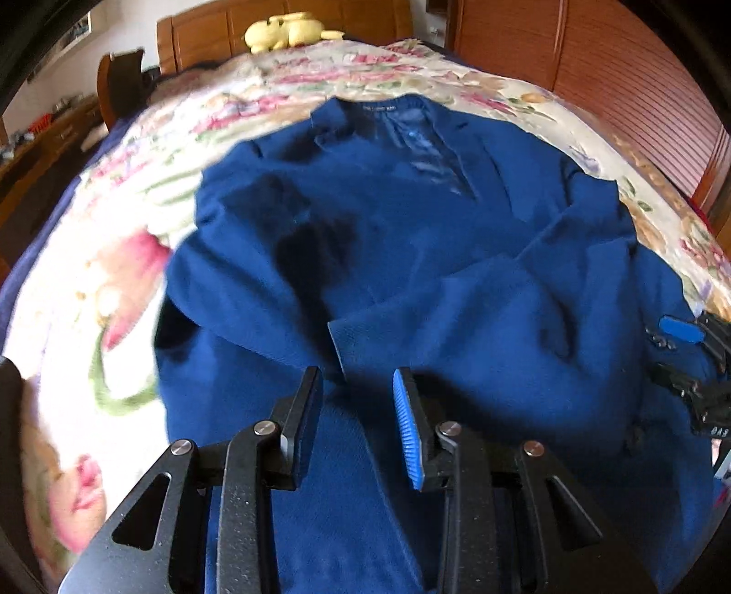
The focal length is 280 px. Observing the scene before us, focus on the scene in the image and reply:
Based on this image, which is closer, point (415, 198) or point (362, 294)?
point (362, 294)

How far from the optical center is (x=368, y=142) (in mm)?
265

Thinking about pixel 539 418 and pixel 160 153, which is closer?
pixel 539 418

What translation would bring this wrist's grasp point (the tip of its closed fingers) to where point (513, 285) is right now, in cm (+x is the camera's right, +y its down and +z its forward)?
(8.1, -4.6, 0.1)

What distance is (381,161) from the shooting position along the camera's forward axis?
0.793 feet

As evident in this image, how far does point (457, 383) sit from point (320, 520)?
3.24 inches

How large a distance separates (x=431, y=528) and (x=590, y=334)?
0.14 meters

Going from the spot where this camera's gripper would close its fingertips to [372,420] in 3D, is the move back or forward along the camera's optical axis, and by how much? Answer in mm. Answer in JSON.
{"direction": "back", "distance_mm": 20}

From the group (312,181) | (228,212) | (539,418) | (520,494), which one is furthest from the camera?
(312,181)

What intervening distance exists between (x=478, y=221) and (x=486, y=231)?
1.1 centimetres

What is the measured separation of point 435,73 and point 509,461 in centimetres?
89.0

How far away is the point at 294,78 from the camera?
0.57 meters

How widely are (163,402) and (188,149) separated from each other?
37.7cm

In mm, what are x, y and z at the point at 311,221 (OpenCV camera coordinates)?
(-29, -52, 164)

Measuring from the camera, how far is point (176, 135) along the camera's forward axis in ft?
1.24

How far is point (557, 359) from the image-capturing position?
0.372 feet

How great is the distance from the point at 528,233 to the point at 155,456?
0.29 m

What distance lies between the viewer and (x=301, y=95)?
434 millimetres

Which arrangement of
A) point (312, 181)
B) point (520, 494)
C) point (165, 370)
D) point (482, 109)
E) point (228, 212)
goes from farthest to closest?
point (482, 109)
point (312, 181)
point (228, 212)
point (165, 370)
point (520, 494)

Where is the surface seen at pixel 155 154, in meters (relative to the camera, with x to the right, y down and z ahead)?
(-0.351, -0.262, 0.337)

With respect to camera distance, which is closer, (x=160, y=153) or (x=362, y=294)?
(x=362, y=294)

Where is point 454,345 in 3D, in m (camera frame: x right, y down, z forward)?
(0.043, 0.017, 0.122)

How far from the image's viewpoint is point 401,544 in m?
0.08

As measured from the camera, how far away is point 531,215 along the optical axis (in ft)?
0.67

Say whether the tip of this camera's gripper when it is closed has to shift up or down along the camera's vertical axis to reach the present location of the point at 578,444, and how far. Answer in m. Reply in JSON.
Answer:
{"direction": "down", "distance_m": 0.030}

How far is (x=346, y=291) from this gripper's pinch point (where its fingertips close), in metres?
0.05

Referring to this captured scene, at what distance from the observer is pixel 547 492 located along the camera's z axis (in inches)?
1.84
